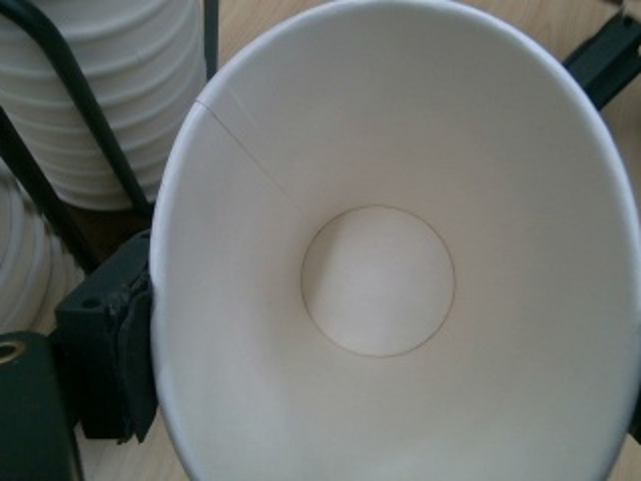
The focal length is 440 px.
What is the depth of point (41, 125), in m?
0.152
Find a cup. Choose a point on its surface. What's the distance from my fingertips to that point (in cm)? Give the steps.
Where the fingertips would meet: at (355, 269), depth: about 11.4 cm
Cup: at (383, 271), depth: about 14.9 cm
Forward = object depth - fingertip depth = 14.9 - 11.4 = 3.5 cm
Right of the fingertips: about 1.3 cm
Down from the fingertips: about 0.3 cm
Total distance = sqrt(forward^2 + right^2 + down^2) = sqrt(3.5^2 + 1.3^2 + 0.3^2) = 3.7 cm
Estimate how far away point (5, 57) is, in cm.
12.4
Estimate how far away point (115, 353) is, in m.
0.067
